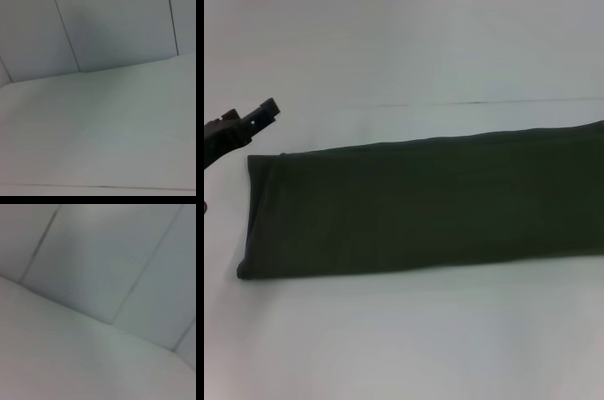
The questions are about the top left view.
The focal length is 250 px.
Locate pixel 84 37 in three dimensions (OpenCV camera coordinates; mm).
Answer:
(-50, -228, 942)

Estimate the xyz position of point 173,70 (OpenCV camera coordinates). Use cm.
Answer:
(23.6, -8.6, 76.1)

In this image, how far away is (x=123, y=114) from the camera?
0.605 m

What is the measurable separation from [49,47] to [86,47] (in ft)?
0.543

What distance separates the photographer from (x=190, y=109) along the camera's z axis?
1.744 ft

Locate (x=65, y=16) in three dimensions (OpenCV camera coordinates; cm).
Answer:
(-11.7, -30.2, 92.8)

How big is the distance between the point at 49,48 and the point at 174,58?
1.631ft

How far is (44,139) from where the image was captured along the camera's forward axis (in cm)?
61.4

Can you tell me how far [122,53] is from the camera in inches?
36.01

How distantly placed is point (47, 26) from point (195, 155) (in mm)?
774

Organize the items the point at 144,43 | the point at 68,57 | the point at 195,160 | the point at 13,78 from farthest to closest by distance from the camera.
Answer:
1. the point at 13,78
2. the point at 68,57
3. the point at 144,43
4. the point at 195,160

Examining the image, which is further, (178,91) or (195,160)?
(178,91)

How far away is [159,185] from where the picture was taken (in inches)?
14.71

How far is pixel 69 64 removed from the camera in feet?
3.369

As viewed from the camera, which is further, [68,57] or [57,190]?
[68,57]

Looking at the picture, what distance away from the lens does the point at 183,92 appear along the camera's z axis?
24.16 inches

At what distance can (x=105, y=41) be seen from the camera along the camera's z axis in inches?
36.09

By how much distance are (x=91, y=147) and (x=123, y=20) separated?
0.512m

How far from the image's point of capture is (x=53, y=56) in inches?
40.90

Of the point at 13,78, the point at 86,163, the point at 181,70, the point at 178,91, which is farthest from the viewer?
the point at 13,78

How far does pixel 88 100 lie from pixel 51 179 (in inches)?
12.58

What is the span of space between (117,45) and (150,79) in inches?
8.87
